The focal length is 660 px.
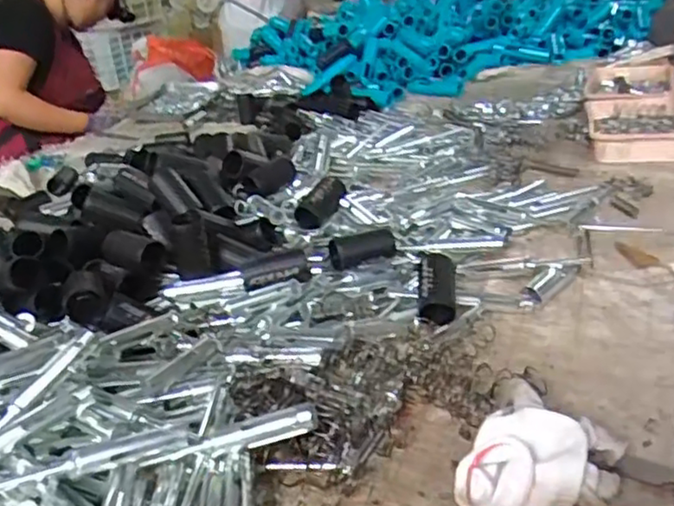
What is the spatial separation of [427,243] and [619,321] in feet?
0.684

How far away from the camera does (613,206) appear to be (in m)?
0.778

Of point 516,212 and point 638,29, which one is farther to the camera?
point 638,29

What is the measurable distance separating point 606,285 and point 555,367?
13.3 cm

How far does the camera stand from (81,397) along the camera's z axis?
48.4 cm

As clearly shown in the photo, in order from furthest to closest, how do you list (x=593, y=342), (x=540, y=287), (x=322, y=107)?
(x=322, y=107)
(x=540, y=287)
(x=593, y=342)

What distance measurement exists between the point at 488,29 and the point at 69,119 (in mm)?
1042

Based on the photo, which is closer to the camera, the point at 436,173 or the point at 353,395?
the point at 353,395

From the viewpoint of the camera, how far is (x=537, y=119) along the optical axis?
43.08 inches

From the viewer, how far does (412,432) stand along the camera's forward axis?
497 millimetres

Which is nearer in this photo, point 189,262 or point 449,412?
point 449,412

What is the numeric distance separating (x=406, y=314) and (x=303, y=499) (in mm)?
230

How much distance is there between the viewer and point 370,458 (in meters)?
0.473

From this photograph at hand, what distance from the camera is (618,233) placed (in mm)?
714

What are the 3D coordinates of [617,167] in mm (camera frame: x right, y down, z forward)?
(376, -114, 876)

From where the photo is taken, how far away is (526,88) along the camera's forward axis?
131.2cm

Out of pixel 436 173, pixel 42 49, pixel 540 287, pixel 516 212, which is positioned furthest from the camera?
pixel 42 49

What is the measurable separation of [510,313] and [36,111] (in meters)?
1.453

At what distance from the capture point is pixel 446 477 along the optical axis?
0.451 m

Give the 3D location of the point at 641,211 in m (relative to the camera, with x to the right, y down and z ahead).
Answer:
(0.357, -0.048, 0.767)

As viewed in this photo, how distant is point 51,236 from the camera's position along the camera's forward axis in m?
0.681

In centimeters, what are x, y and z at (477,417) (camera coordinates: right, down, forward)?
(10.3, 12.0, 48.3)

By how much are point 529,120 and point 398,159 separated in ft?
0.843
